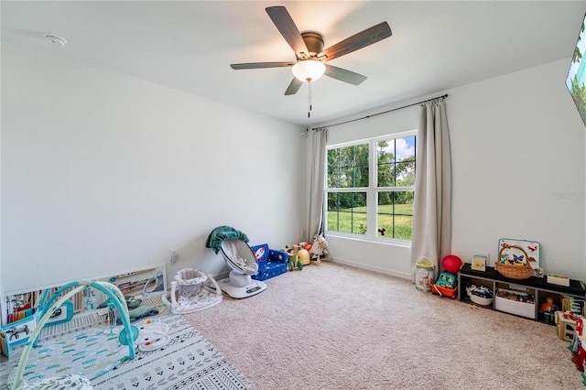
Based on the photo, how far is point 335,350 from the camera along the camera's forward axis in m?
1.79

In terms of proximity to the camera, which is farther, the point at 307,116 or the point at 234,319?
the point at 307,116

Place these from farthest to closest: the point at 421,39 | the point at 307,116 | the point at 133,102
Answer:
the point at 307,116 > the point at 133,102 > the point at 421,39

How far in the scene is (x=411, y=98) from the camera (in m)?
3.21

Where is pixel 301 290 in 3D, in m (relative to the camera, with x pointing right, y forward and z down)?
(0.11, 2.92, 1.21)

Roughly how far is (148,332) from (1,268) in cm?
137

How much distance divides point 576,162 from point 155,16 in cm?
392

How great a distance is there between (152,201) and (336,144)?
2999mm

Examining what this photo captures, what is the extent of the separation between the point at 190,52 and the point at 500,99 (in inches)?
131

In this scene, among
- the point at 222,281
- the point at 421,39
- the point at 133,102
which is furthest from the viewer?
the point at 222,281

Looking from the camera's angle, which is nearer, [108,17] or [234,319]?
[108,17]

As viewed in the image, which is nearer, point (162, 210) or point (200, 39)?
point (200, 39)

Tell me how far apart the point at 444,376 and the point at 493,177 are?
7.31 ft

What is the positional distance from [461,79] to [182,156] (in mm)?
3492

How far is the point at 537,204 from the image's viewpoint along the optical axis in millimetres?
2410

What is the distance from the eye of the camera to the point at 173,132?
2896mm

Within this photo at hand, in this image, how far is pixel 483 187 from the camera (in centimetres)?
271

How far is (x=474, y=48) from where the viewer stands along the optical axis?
2.07 meters

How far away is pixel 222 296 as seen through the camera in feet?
9.04

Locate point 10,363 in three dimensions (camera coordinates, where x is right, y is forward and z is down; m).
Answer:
(-2.02, 1.64, 1.21)

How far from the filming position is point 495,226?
264 cm

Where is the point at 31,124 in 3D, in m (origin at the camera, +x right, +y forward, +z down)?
(-2.37, 2.08, -0.63)

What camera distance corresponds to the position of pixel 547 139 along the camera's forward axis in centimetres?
235
